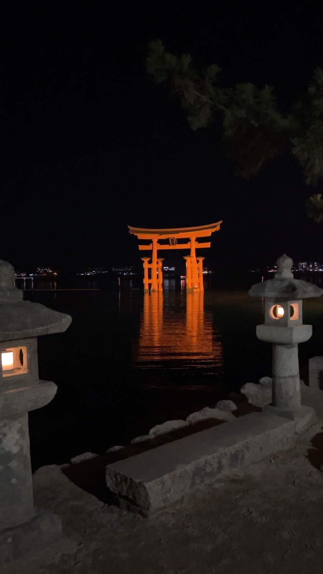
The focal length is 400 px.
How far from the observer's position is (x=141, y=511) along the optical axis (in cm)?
281

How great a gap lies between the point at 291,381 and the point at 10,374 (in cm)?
319

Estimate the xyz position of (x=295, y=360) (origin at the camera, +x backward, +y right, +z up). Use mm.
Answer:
(-4570, 1531, -841)

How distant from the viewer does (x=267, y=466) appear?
11.6ft

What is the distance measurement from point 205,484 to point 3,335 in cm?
200

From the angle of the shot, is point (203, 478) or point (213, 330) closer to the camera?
point (203, 478)

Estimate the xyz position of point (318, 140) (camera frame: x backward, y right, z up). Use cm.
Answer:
(-513, 201, 187)

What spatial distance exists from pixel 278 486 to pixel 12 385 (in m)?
2.21

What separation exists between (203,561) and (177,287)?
39604 mm

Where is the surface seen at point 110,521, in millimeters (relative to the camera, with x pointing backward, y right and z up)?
(-2764, -348, -1618)

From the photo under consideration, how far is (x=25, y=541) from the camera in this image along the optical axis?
244cm

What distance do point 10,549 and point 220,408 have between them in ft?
11.0

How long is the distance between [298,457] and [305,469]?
0.25 metres

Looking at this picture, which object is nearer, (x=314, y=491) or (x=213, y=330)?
(x=314, y=491)

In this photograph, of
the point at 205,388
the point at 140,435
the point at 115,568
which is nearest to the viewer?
the point at 115,568

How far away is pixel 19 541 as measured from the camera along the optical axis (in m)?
2.43

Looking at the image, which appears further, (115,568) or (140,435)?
(140,435)

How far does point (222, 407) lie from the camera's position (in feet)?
17.3

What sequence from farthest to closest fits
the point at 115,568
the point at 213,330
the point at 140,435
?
the point at 213,330
the point at 140,435
the point at 115,568

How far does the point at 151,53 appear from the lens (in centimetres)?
514

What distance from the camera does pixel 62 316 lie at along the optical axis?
2.57 metres

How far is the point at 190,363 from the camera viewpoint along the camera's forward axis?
863 centimetres

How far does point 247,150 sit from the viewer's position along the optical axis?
19.6 ft
